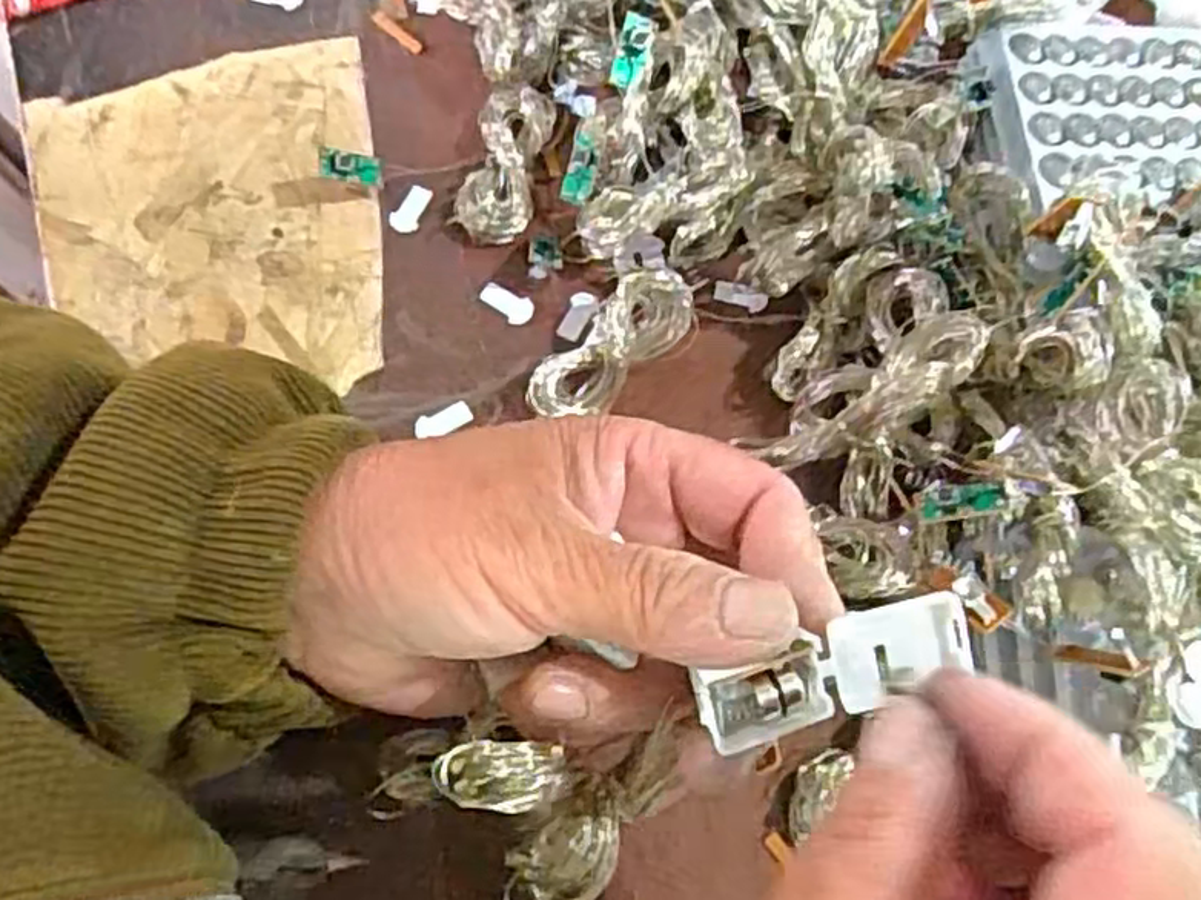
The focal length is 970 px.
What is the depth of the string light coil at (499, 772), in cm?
19.9
